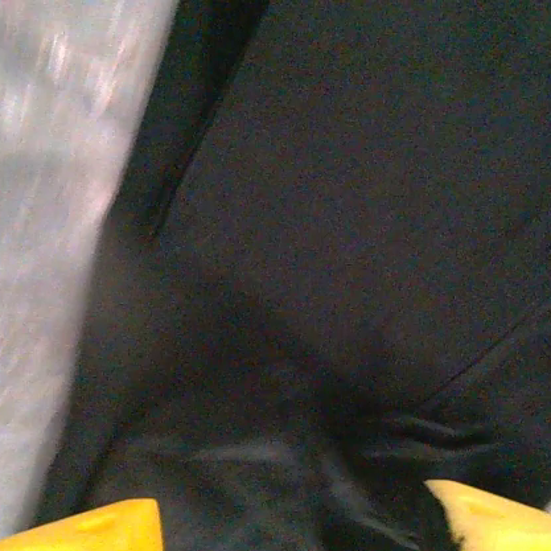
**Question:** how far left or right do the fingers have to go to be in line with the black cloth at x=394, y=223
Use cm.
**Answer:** Should be 4.1 cm to the right.

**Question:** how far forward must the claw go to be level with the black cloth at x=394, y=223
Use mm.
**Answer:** 128 mm in the pointing direction.

